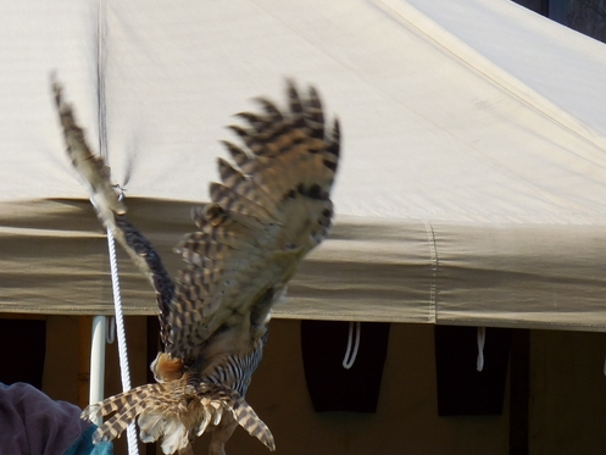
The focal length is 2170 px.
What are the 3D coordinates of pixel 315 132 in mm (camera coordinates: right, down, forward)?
(25, -192, 4373)

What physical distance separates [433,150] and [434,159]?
0.10 meters

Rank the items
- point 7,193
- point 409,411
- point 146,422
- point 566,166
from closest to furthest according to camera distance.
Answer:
point 146,422 → point 7,193 → point 566,166 → point 409,411

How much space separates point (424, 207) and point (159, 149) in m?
0.78

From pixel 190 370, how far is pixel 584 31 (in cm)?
1096

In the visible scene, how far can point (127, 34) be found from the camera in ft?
24.5

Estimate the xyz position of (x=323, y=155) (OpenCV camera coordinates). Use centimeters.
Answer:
(4, -15, 441)

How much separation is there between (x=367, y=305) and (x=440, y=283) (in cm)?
23

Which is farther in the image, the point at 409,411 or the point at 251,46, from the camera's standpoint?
the point at 409,411

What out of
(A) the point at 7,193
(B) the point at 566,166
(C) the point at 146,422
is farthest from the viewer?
(B) the point at 566,166

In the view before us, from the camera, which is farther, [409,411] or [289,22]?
[409,411]

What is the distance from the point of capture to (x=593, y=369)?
11595mm

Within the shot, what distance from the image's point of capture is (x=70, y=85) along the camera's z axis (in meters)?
6.53

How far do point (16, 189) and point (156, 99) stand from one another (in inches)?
51.7

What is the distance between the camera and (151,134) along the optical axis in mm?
6396

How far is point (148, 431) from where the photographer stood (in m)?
4.29

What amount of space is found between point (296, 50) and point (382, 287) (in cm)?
199

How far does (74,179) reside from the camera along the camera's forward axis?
5648 mm

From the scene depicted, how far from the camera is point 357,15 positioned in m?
8.37

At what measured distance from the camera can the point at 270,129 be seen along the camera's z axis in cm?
445

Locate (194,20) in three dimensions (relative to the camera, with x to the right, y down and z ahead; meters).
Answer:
(-0.39, -0.75, 7.83)

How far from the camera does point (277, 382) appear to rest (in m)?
10.2

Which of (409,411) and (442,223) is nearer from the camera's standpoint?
(442,223)
